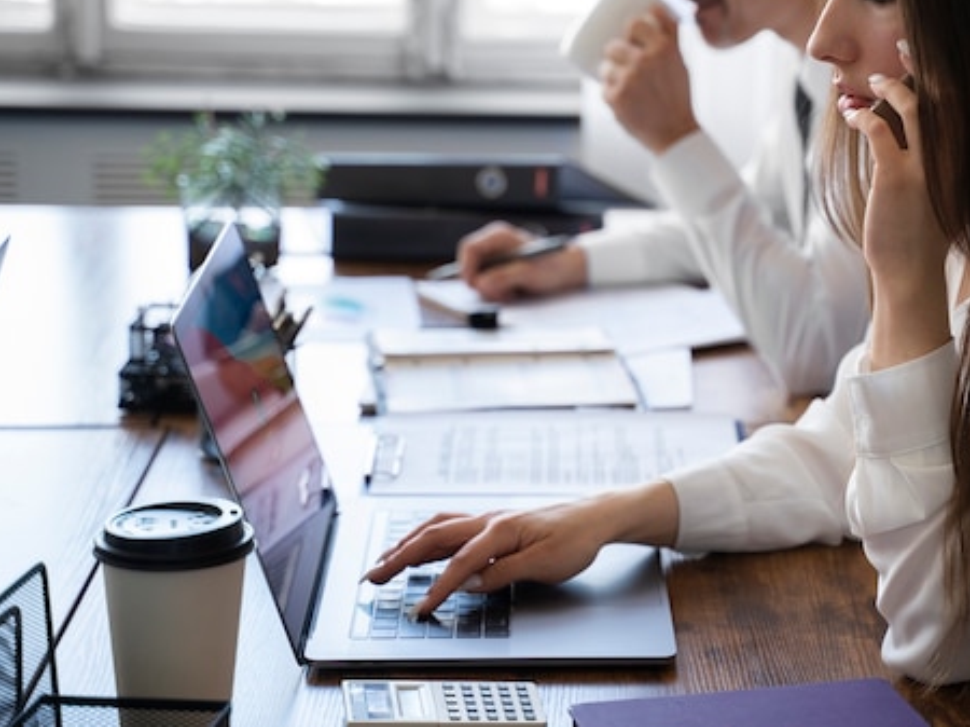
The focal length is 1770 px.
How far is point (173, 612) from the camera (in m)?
0.993
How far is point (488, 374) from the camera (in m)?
1.872
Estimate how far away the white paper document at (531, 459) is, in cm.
160.5
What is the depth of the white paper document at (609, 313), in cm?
213.6
